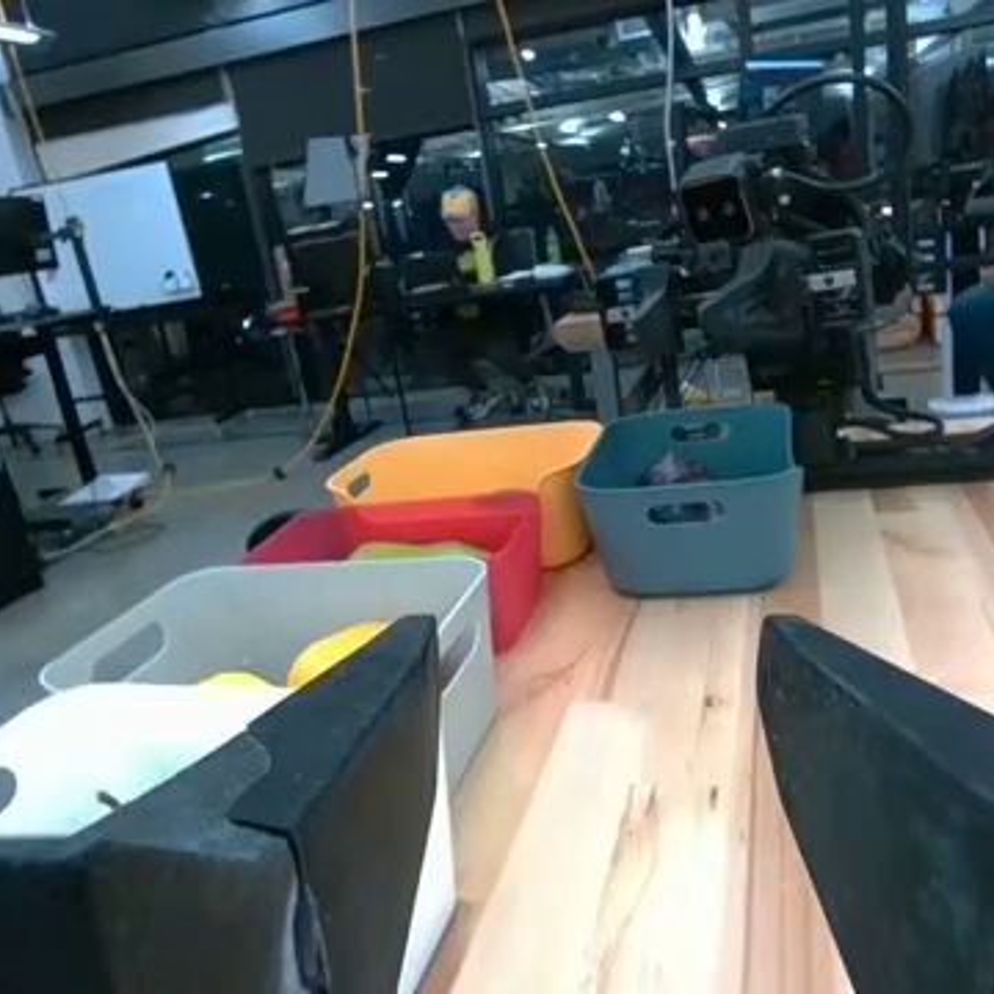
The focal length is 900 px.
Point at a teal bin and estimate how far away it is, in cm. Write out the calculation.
Pixel: (688, 537)
Edge pixels: (585, 508), (800, 494)
Size in pixels = √((800 - 585)² + (508 - 494)²) = 215 px
True size ≈ 13.2 cm
Depth = focal length × true size / size in pixels = 900 × 13.2 / 215 = 55.3 cm
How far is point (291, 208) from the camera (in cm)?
393.7
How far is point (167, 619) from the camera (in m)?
0.510
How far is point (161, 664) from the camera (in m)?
0.503
